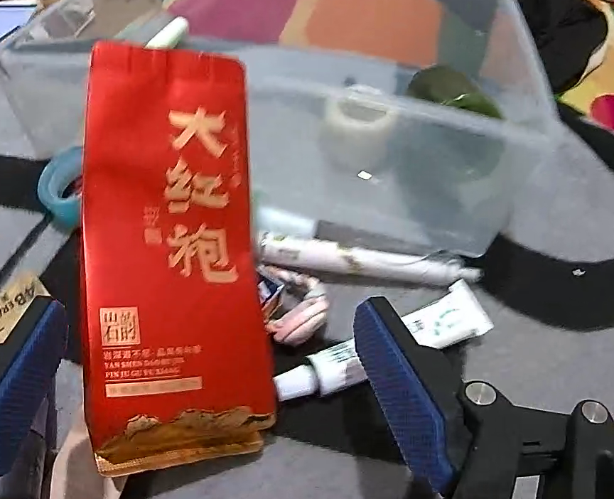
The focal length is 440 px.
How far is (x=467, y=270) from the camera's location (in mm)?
176

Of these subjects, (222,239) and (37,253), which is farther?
(37,253)

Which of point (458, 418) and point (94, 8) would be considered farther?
point (94, 8)

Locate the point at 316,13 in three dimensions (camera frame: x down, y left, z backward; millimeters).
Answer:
(-156, -13, -265)

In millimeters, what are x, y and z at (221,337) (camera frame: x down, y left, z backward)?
(26, 24, -124)

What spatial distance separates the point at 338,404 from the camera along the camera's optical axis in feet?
0.49

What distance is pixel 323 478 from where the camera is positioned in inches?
5.32

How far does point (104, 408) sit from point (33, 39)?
0.20 m

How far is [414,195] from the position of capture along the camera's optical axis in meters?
0.17

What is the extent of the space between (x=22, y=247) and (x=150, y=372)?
0.414 feet

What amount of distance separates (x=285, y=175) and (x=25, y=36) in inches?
6.17

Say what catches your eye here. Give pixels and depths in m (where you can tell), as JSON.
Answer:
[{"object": "red tea packet", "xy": [174, 246], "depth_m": 0.123}, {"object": "clear plastic box", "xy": [465, 182]}, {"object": "tape roll", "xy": [359, 132], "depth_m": 0.151}]

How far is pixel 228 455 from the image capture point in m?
0.14

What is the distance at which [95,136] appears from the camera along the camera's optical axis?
11.4cm

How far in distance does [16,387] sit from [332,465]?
10.4 centimetres

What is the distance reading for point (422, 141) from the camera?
14.6cm

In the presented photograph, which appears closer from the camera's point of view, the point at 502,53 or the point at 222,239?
the point at 222,239

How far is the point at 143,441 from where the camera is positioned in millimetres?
108
